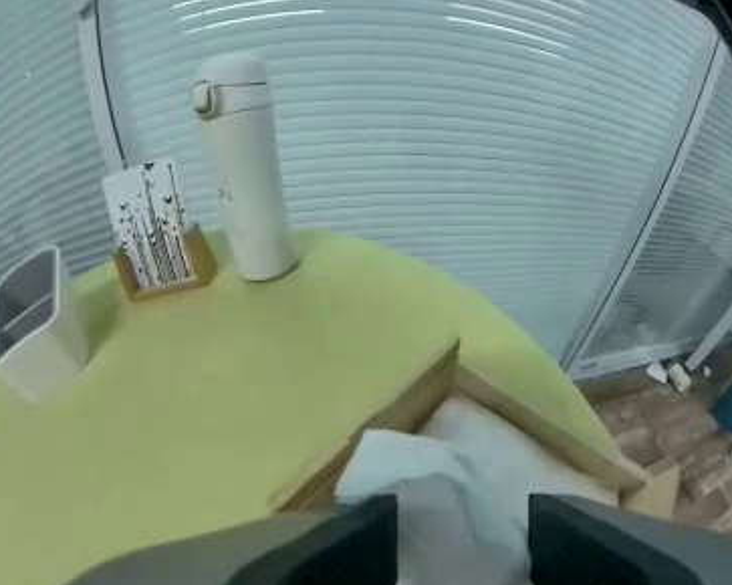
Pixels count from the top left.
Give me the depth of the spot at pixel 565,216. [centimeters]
It's roughly 53.6 cm from the lens.

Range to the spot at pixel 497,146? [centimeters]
Roughly 46.8 cm from the viewpoint.

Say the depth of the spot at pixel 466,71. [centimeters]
40.8 cm from the camera.

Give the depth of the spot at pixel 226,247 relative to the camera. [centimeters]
About 39.4 cm from the camera.

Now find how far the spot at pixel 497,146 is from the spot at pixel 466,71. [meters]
Estimated: 0.129 m.

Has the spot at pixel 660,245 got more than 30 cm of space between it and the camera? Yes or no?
yes

